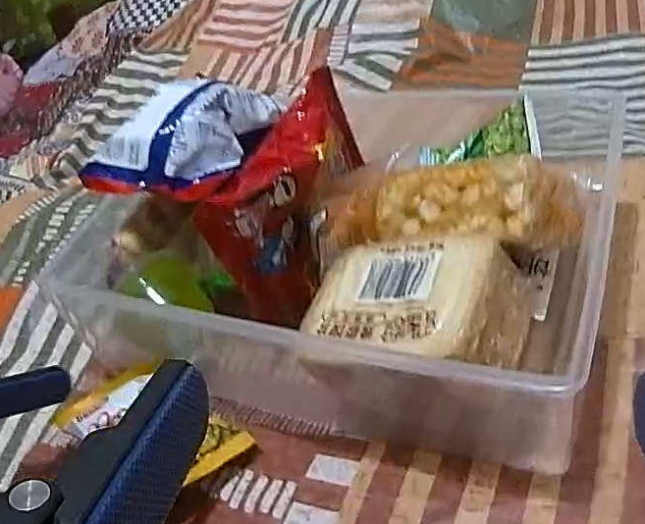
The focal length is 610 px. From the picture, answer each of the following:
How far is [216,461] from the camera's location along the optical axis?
244 mm

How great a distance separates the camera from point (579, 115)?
0.25 meters

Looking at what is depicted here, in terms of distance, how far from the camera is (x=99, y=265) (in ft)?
1.00

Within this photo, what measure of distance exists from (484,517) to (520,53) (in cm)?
47.9

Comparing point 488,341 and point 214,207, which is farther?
point 214,207

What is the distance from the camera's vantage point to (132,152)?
0.28 metres

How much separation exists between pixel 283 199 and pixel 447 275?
0.09 m

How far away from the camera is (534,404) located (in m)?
0.17

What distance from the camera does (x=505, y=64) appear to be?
1.777 feet

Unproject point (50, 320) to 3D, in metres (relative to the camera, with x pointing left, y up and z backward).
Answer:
(0.189, -0.042, -0.390)

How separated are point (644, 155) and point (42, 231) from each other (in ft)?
1.50

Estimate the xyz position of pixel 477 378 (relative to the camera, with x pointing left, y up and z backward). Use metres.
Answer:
(-0.044, -0.034, -0.170)

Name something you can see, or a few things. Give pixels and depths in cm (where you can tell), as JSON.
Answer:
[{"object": "bin", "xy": [435, 399], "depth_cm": 19.1}, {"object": "packet", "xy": [116, 400]}]

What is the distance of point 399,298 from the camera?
210mm

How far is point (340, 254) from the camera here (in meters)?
0.25

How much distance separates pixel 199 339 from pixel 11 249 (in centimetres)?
33.7

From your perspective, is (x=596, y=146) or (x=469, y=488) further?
(x=596, y=146)

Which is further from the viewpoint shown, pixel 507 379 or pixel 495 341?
pixel 495 341
